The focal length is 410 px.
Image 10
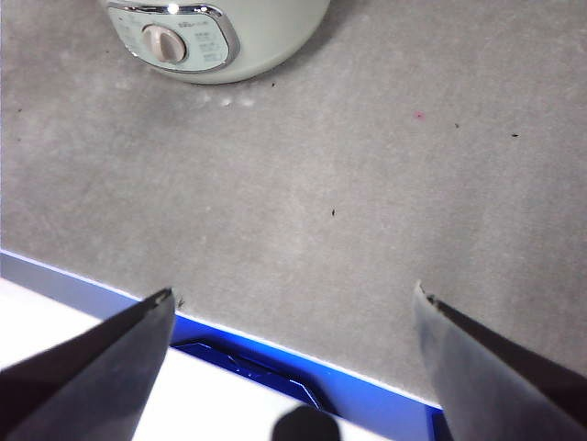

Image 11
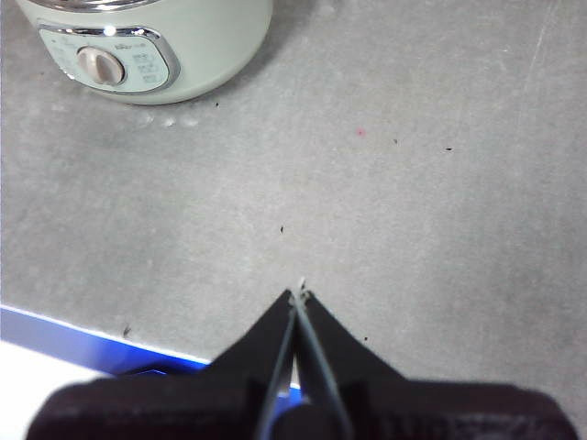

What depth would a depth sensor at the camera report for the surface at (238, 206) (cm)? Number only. 40.0
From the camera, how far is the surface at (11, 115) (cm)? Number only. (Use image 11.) 45.4
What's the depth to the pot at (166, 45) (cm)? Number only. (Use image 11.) 35.6
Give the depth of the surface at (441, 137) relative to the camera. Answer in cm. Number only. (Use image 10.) 39.9
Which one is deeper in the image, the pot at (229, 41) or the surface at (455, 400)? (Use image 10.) pot at (229, 41)
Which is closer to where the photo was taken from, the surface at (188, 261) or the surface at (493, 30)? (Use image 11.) surface at (188, 261)
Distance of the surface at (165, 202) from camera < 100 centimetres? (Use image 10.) yes
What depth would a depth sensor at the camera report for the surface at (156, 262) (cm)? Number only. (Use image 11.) 38.2
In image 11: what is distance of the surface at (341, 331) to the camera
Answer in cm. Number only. 9.8
